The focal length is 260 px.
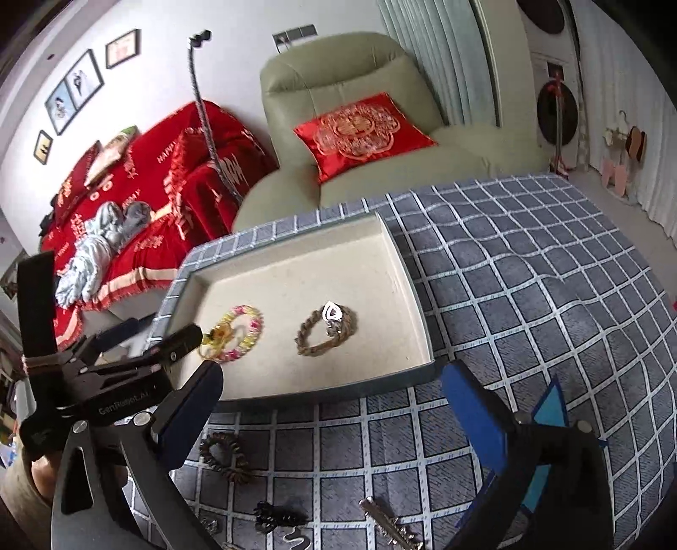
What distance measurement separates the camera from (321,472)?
0.162 metres

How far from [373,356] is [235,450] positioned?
0.496 feet

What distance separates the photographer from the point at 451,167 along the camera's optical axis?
1.934ft

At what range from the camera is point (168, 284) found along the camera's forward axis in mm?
968

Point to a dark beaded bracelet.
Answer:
(225, 457)

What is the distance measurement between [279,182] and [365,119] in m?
0.388

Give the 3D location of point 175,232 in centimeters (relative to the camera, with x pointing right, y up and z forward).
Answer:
(-62.1, 22.5, 88.7)

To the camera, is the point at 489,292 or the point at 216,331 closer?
the point at 489,292

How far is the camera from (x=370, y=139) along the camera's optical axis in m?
0.748

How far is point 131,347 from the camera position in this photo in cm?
124.5

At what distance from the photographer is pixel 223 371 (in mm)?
251

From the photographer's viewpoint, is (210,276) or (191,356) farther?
(210,276)

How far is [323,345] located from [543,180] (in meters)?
0.461

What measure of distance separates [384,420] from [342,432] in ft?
0.111

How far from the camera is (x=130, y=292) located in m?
0.964

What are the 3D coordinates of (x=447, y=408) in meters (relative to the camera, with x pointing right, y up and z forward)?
(0.088, -0.090, 0.168)

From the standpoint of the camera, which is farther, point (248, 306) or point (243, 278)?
point (243, 278)

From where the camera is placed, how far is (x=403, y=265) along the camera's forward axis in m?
0.237
